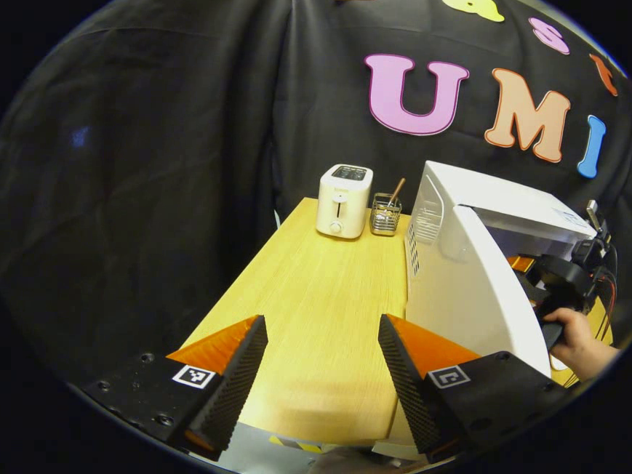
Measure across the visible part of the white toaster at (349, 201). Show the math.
Real span ≈ 12.2 cm
Endpoints: (319, 197), (368, 204)
Span in the image = √((368 − 319)² + (204 − 197)²) = 49 px
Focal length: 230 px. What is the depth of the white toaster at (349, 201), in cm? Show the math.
Distance = focal length × real span ÷ span in the image = 230 × 12.2 ÷ 49 = 57.3 cm
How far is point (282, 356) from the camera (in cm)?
28.4
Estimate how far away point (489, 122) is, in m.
0.524
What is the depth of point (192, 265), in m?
0.485
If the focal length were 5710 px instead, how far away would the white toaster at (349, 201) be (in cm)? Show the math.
Distance = focal length × real span ÷ span in the image = 5710 × 12.2 ÷ 49 = 1421.7 cm
